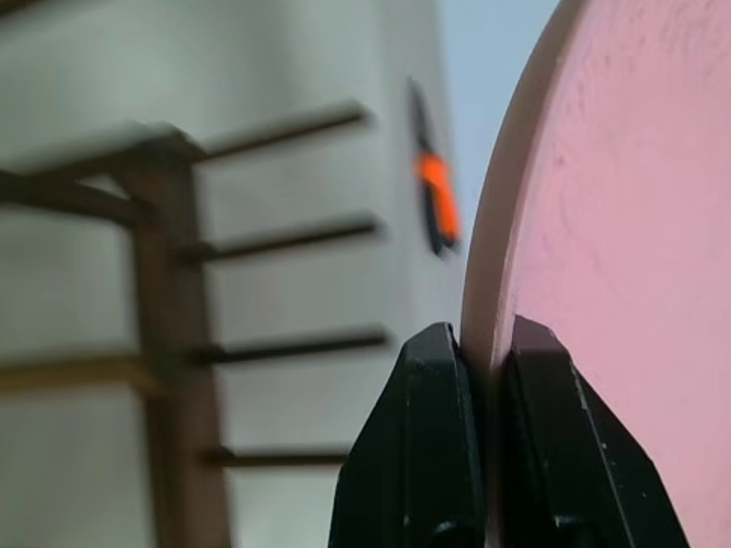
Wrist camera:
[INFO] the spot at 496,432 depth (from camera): 8 cm
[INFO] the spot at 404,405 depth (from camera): 7 cm
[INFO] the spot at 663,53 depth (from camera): 13 cm
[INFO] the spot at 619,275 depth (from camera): 13 cm
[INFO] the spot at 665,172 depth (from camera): 14 cm
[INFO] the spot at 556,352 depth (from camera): 8 cm
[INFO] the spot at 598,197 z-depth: 12 cm
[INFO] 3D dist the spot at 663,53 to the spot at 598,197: 4 cm
